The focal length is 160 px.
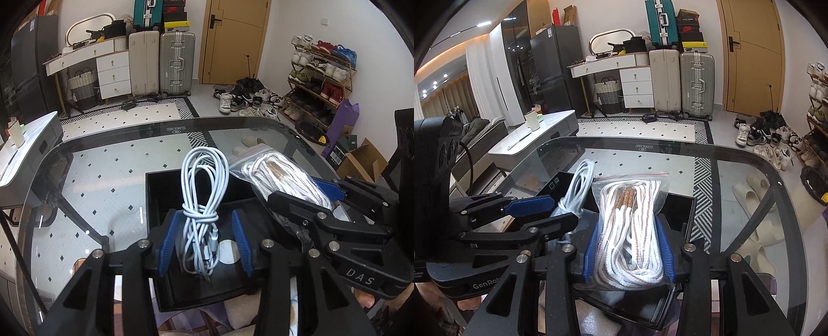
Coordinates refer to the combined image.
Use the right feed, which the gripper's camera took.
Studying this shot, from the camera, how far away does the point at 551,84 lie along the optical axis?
1.678 m

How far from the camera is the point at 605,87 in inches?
63.83

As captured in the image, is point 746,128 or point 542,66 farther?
point 542,66

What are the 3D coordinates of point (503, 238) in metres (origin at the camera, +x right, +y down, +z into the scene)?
(-0.084, 0.040, 0.076)

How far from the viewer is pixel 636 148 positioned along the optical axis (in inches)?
15.22

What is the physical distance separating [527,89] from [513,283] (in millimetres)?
2858

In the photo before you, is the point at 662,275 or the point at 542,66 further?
the point at 542,66

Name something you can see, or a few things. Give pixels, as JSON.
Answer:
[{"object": "bagged rope", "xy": [633, 228]}]

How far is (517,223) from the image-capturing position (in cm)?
14.3

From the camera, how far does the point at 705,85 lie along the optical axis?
120.1 centimetres

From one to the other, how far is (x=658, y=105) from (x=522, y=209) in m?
1.707

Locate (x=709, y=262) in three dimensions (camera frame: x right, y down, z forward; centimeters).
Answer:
(4.2, 4.3, 6.6)

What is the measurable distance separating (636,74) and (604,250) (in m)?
1.732

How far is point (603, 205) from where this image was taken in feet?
0.402

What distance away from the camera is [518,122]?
2421 millimetres

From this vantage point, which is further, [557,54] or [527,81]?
[527,81]

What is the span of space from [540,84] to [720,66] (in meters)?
2.424

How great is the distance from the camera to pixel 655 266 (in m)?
0.083
